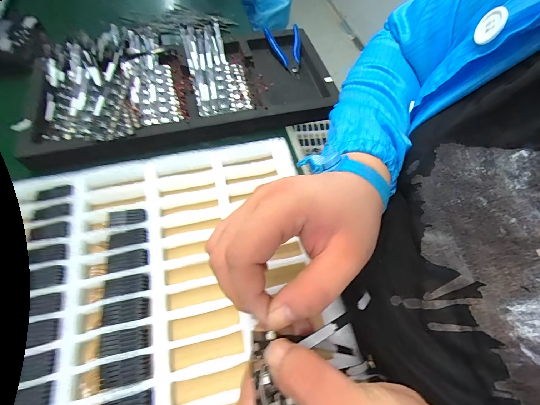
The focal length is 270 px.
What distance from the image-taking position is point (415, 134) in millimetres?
235

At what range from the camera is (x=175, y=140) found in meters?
0.408

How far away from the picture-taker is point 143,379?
23.1cm

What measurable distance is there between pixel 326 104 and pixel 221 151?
0.205m

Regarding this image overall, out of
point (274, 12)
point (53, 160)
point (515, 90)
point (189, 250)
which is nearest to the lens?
point (515, 90)

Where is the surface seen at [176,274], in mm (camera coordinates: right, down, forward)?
(-100, 77, 290)

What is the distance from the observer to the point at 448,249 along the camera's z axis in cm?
19.9

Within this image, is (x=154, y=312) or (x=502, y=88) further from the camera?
(x=154, y=312)

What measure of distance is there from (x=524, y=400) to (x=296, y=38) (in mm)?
562

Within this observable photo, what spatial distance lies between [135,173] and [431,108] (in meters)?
0.314

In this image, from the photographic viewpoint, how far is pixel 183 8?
59.7 centimetres

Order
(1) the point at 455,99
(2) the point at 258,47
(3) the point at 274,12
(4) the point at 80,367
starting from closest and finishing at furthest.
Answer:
1. (1) the point at 455,99
2. (4) the point at 80,367
3. (2) the point at 258,47
4. (3) the point at 274,12

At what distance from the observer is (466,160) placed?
186 mm

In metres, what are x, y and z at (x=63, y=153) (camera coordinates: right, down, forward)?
(-0.285, -0.068, 0.375)

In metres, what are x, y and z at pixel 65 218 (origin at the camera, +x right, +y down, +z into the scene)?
(-0.221, 0.017, 0.293)

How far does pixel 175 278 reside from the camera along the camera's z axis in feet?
0.949

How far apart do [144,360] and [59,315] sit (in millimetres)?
92

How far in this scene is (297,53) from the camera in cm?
51.7

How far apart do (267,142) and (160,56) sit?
0.281 metres

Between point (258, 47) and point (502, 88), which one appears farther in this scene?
point (258, 47)

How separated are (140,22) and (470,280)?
0.711 m

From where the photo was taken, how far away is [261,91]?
0.450m

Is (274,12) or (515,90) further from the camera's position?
(274,12)
